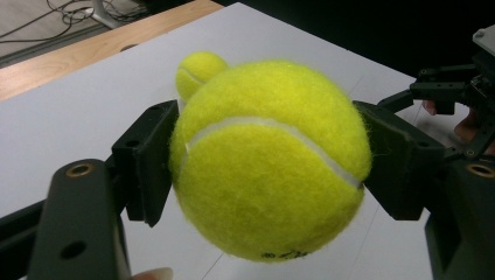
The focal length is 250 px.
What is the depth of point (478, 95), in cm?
25.0
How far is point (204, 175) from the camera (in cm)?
7.8
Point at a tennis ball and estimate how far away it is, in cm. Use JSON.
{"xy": [270, 154], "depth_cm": 7.2}
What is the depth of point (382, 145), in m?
0.090
